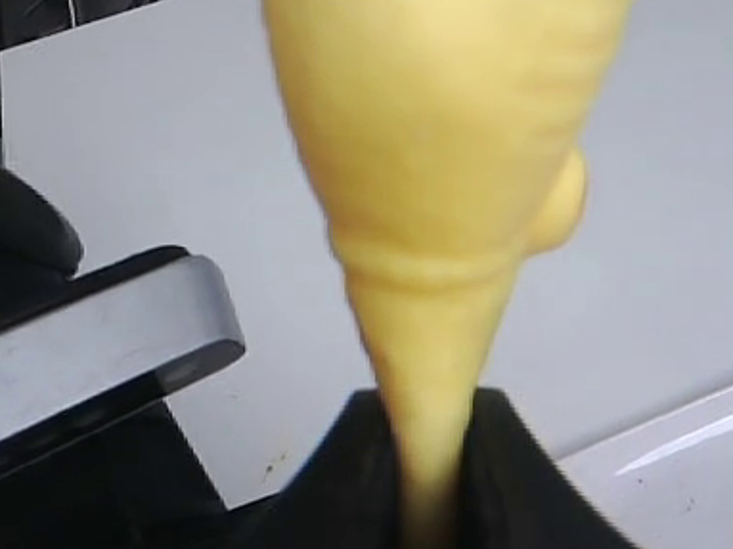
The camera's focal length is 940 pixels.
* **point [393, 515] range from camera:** 8.4 centimetres
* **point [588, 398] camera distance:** 52.4 centimetres
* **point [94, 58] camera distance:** 85.5 centimetres
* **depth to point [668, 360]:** 52.9 centimetres
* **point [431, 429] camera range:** 10.3 centimetres
